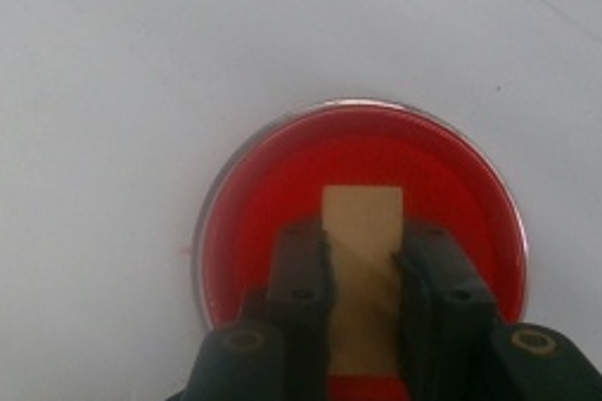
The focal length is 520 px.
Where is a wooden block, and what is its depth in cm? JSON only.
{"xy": [361, 207], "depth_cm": 9.1}
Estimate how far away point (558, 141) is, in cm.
14.2
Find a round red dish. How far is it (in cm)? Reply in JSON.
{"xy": [354, 143], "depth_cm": 12.3}
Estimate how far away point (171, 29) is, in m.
0.134
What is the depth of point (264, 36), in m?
0.136
